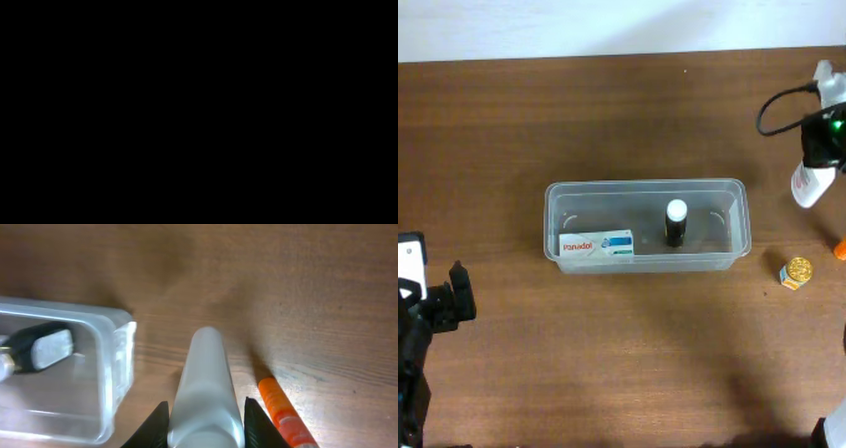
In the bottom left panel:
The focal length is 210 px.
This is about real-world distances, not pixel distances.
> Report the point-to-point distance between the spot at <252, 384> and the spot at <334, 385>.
11.0 cm
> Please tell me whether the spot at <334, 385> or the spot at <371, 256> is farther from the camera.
the spot at <334, 385>
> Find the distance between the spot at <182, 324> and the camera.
27.4 cm
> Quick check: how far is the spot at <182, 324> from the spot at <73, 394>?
19.7 cm
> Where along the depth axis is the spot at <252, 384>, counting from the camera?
29.1 cm
